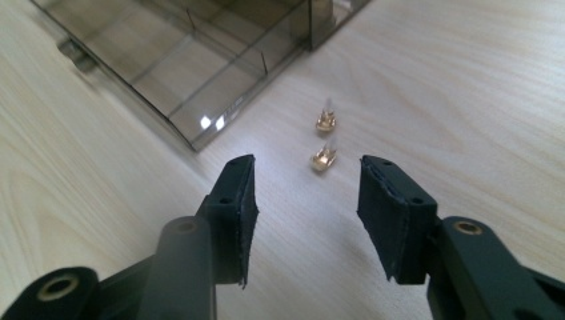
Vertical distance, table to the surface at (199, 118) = 0 mm
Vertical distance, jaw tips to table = 33 mm
